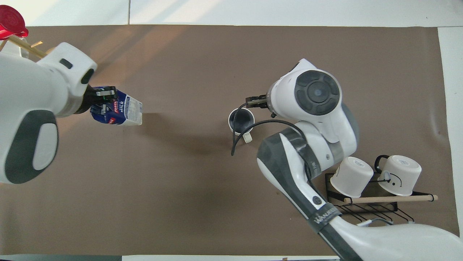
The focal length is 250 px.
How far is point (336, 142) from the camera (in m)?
0.404
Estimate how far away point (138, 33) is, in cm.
89.0
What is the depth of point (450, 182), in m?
0.840
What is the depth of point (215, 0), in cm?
91.6
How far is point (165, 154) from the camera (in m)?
0.848
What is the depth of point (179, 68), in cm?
88.2
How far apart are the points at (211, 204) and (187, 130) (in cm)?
26.2
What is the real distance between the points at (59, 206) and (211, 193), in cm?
50.6
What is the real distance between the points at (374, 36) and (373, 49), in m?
0.048
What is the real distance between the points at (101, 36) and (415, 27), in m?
1.130
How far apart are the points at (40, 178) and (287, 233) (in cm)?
85.0
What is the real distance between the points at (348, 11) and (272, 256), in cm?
90.2
